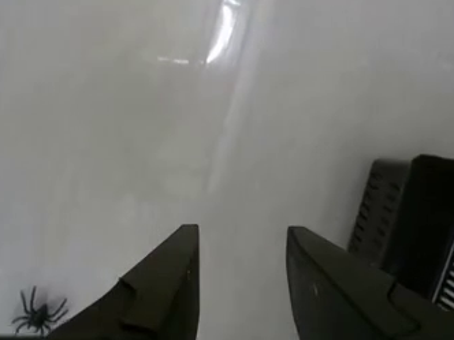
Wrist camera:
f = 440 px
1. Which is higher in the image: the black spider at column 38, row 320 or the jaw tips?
the jaw tips
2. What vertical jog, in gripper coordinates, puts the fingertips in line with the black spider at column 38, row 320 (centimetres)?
12.0 centimeters down
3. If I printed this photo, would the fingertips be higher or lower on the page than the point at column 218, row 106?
lower
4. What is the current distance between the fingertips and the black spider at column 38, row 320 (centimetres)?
20.2 centimeters
